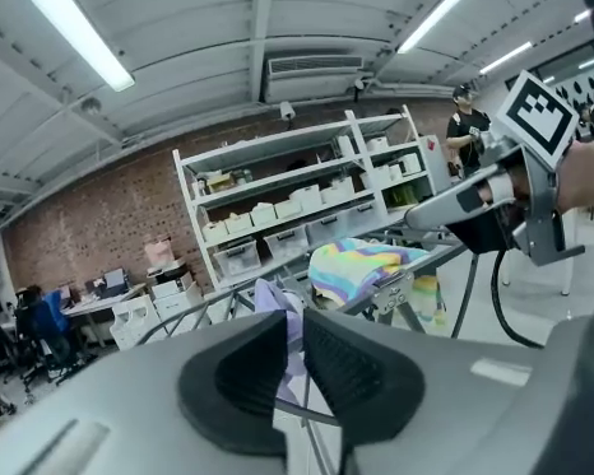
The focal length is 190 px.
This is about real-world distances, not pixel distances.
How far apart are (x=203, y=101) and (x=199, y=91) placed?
23.4cm

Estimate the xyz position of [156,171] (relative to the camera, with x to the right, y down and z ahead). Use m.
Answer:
(-1.872, -0.846, 2.114)

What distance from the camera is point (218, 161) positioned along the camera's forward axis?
6.279ft

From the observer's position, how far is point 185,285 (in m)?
1.92

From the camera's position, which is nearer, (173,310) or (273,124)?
(173,310)

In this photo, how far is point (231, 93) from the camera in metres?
2.14

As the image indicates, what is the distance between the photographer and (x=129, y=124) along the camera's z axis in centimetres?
182.2

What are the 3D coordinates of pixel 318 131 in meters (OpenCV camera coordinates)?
(0.244, -1.192, 1.980)

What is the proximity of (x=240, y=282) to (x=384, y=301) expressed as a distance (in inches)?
66.74

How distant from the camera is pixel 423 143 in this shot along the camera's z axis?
2299 millimetres

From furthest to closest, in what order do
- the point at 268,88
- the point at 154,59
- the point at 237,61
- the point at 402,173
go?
the point at 402,173, the point at 268,88, the point at 237,61, the point at 154,59

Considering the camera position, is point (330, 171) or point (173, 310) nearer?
point (173, 310)

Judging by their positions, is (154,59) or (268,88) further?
(268,88)

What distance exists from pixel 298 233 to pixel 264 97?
6.405 feet

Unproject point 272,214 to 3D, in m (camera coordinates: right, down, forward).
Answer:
(-0.246, -0.225, 1.881)

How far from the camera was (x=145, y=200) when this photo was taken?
2115 millimetres

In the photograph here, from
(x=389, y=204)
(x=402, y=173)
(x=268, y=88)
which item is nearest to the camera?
(x=268, y=88)

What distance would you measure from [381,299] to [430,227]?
186 millimetres

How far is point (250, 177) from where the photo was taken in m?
1.82

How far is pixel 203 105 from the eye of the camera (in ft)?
7.03

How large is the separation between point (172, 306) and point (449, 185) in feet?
13.14

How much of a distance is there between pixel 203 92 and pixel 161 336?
2.90 m

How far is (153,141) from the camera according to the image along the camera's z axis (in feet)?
6.57
